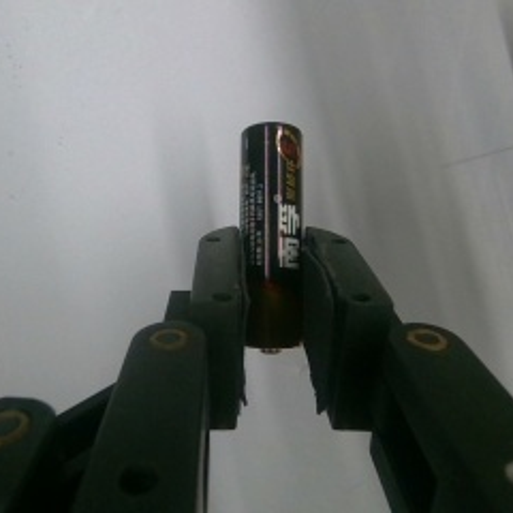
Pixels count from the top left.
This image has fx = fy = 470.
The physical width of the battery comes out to 0.5 in.
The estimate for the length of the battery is 1.9 in.
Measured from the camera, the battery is 3.9 in away.
